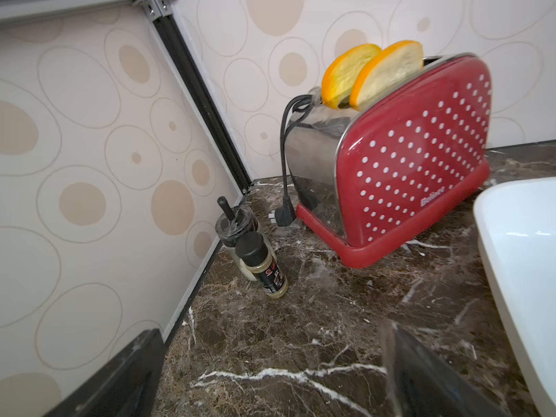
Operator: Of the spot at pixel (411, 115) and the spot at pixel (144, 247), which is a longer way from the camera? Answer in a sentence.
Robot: Seen from the camera, of the spot at pixel (411, 115) and the spot at pixel (144, 247) the further one is the spot at pixel (144, 247).
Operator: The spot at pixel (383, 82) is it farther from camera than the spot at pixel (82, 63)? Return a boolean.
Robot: false
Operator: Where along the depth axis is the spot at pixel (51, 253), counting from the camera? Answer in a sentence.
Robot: Relative to the camera, the spot at pixel (51, 253) sits at a depth of 29.7 centimeters.
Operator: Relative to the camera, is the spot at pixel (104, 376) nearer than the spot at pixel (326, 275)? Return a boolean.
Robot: true
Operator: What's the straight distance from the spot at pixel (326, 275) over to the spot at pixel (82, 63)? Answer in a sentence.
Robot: The spot at pixel (326, 275) and the spot at pixel (82, 63) are 47.1 centimeters apart.
